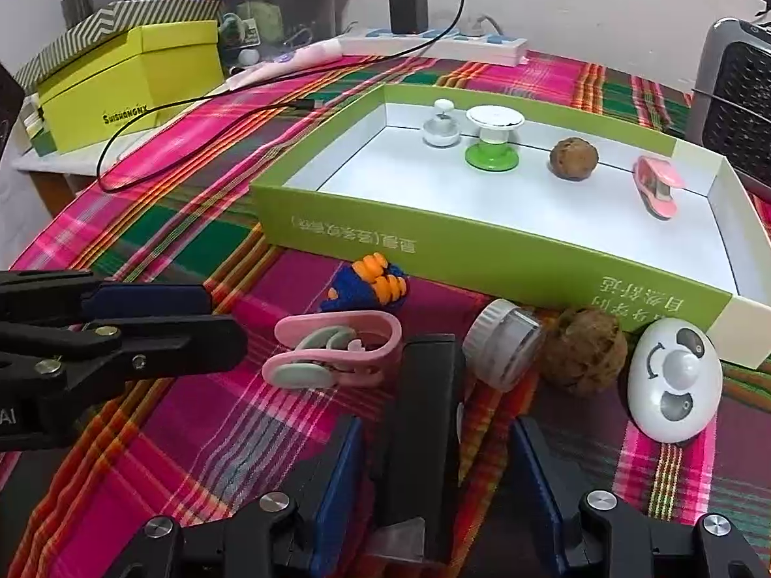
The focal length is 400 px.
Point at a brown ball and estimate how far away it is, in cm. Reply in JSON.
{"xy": [582, 349], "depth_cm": 11.9}
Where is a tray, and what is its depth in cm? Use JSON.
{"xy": [501, 258], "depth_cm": 14.4}
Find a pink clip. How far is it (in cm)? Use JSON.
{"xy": [331, 349], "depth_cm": 12.8}
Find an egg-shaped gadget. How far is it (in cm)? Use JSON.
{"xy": [674, 381], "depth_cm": 11.5}
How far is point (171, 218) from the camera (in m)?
0.21
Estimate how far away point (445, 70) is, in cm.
37.1
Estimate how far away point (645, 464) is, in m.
0.12
